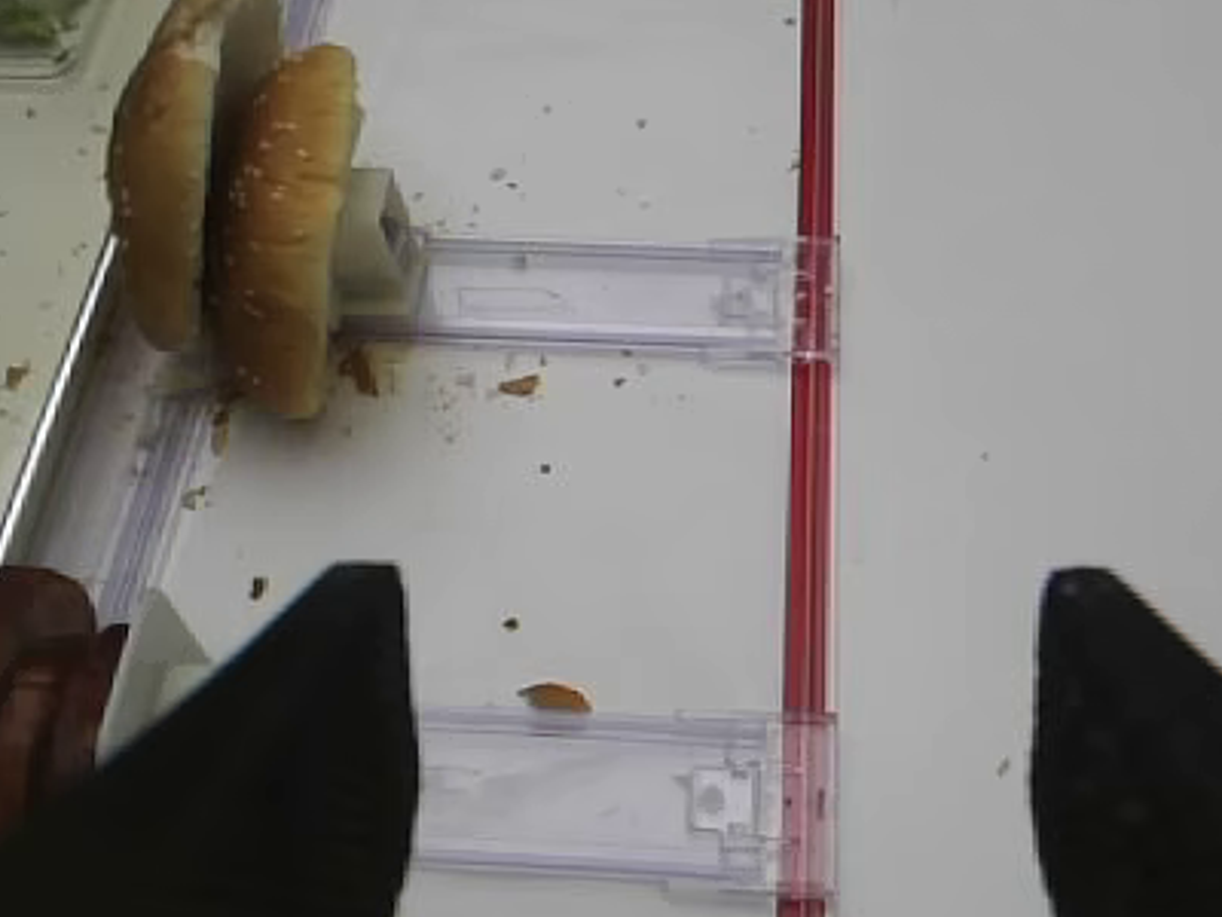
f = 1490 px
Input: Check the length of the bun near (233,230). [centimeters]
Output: 8.7
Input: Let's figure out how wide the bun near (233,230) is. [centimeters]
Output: 2.6
